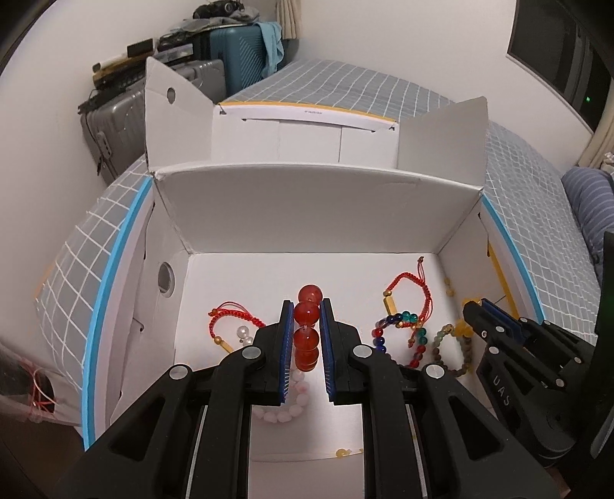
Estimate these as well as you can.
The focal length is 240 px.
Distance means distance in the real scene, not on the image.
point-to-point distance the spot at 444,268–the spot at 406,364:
5.6in
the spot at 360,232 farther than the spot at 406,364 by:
1.7in
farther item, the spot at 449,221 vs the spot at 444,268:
The spot at 444,268
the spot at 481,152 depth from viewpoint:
7.7in
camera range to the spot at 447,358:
8.2in
